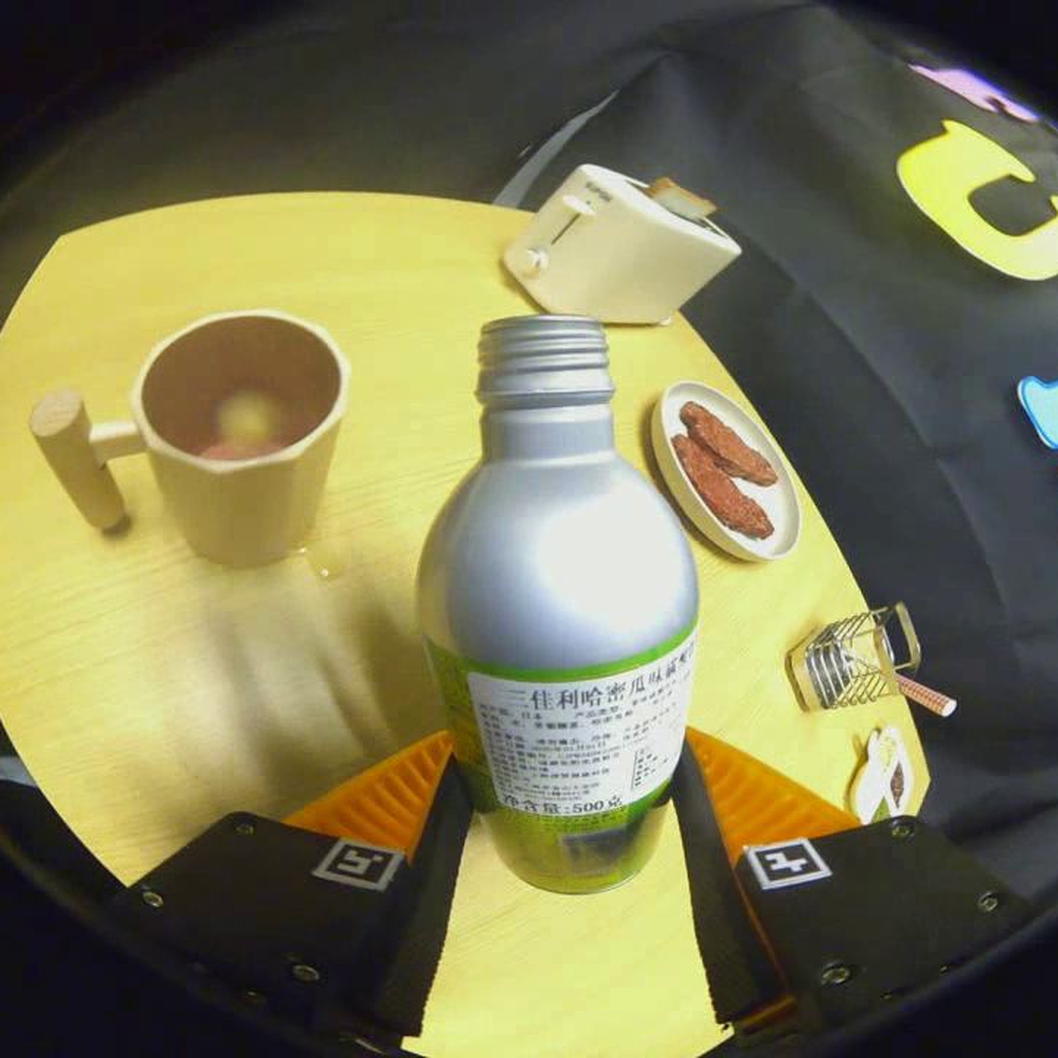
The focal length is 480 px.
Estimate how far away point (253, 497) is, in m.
0.146
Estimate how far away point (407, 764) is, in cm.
11.6
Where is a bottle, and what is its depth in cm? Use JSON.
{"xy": [562, 588], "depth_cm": 8.0}
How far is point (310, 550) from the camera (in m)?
0.234
